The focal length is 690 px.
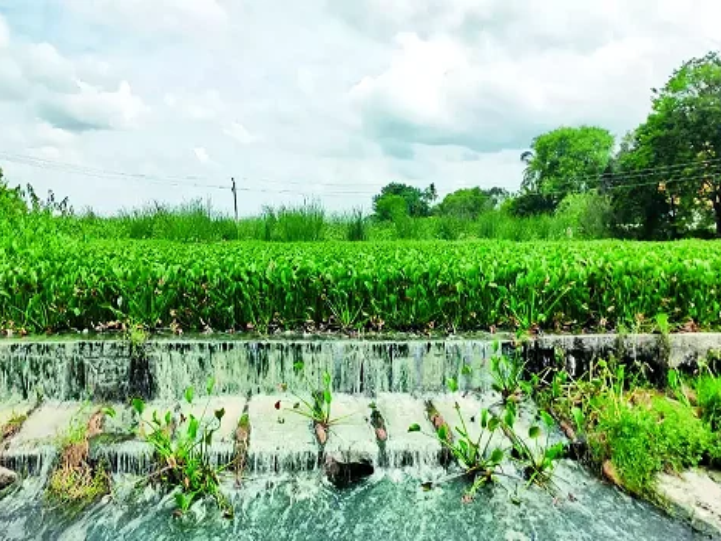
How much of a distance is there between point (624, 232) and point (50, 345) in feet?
122

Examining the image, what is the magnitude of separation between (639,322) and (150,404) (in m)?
4.37

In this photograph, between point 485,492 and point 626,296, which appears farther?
point 626,296

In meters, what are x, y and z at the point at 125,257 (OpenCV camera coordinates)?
(-2.68, -0.15, 7.83)

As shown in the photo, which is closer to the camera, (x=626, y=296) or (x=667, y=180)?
(x=626, y=296)

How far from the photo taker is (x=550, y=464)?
14.4 feet

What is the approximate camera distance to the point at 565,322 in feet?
21.2

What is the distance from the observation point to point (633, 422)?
182 inches

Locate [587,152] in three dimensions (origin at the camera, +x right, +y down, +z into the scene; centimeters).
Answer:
(1936, -1008, 5918)

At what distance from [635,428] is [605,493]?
50 centimetres

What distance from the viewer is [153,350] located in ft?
18.4

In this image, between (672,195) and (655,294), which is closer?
(655,294)

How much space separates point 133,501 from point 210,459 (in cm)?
53

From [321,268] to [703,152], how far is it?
33.9 meters

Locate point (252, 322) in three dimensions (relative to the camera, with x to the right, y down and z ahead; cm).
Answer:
(-99, 47, 630)

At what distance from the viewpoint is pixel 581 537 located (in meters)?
3.90

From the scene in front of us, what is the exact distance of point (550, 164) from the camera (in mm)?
61010

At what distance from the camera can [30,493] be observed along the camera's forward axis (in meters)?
4.32

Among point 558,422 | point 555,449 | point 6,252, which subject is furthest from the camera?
point 6,252

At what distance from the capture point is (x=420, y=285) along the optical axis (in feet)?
20.5

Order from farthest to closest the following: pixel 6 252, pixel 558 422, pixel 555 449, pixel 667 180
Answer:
1. pixel 667 180
2. pixel 6 252
3. pixel 558 422
4. pixel 555 449

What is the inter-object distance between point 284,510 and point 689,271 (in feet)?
14.7

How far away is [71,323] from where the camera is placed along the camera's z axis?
6.42 meters
